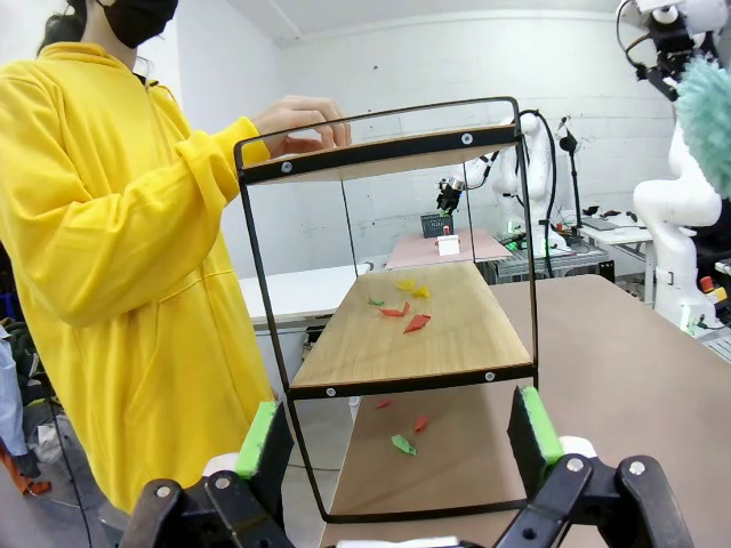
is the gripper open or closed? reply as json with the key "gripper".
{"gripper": "open"}

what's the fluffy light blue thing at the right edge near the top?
it looks like a fluffy duster.

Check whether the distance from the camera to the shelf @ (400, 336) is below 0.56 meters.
Yes

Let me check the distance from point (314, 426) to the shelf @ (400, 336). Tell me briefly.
The shelf @ (400, 336) lies at a distance from point (314, 426) of about 1.92 meters.

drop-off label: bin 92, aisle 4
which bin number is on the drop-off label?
bin 92

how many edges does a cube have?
12 edges

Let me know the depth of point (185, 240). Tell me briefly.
Point (185, 240) is at a depth of 0.36 meters.

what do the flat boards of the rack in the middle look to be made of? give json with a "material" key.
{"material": "wood"}

